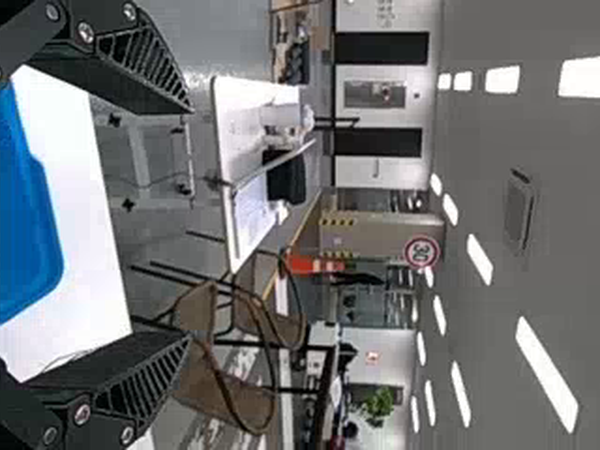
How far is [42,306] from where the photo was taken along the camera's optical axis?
1.614 feet

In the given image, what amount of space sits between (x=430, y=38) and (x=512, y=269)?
5997mm

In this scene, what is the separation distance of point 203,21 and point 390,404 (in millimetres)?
9572

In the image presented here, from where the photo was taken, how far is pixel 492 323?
4.868 m

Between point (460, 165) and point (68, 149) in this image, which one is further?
point (460, 165)

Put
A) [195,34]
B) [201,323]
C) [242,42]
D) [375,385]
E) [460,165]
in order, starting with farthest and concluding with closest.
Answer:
[375,385] > [460,165] > [242,42] > [195,34] > [201,323]

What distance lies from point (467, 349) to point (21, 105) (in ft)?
21.214

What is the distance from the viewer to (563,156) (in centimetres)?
319.0

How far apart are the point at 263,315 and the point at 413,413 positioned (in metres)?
9.484

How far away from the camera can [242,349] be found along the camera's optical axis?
384.8cm

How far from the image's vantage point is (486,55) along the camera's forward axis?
5543mm

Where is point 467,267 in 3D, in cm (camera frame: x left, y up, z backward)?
(-266.2, -67.2, -620.7)

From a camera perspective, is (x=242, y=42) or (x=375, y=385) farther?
(x=375, y=385)

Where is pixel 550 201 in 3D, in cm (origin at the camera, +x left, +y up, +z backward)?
(-222.7, 20.8, -340.3)

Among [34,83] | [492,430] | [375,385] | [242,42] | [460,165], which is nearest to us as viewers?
[34,83]

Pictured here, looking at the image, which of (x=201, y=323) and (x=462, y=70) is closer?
(x=201, y=323)

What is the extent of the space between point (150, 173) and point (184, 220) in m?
0.488

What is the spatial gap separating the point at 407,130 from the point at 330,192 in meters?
2.382

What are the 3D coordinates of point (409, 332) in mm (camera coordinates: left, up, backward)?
(-2818, -2767, -10171)

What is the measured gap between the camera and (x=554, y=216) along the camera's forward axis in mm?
3339

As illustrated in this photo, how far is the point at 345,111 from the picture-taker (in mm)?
9231

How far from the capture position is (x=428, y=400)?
8.649 metres

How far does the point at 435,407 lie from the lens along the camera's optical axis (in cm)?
795.5
